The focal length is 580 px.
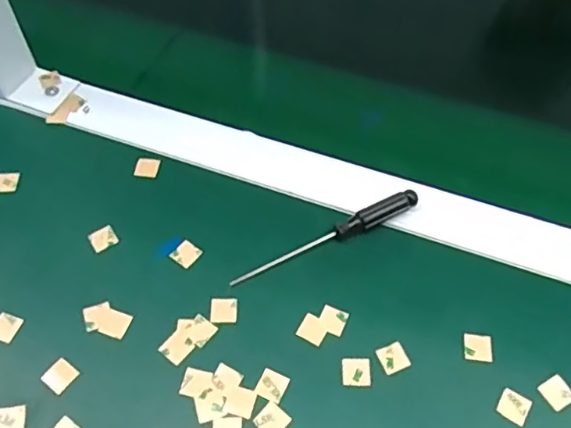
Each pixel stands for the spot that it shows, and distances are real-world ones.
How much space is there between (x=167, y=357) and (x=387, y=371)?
125 millimetres

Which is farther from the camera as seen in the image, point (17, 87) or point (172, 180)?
point (17, 87)

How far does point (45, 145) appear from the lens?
417 millimetres

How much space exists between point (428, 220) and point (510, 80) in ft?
2.33

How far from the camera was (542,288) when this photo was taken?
352mm

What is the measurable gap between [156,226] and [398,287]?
16.2 cm

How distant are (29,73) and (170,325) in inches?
9.62

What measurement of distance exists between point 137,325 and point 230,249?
0.242ft

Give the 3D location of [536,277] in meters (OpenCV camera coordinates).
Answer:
(0.157, 0.040, 0.358)

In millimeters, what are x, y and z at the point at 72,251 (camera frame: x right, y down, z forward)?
(-135, 24, 366)

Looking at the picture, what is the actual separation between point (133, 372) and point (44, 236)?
0.381ft

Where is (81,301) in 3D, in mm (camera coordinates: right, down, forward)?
(-122, 53, 346)

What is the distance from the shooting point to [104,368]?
0.33 metres

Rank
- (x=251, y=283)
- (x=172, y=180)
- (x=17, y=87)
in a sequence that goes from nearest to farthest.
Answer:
(x=251, y=283)
(x=172, y=180)
(x=17, y=87)

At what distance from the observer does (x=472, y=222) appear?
1.225 ft

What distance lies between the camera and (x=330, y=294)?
13.79 inches

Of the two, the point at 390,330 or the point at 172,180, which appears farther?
the point at 172,180

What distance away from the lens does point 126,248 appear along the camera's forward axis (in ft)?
1.22

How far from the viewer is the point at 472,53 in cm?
95.1

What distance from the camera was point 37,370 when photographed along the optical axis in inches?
12.80

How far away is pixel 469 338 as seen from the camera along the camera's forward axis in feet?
1.10

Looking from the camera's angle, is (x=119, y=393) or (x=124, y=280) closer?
(x=119, y=393)

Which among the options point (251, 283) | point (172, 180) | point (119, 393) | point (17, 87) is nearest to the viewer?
point (119, 393)
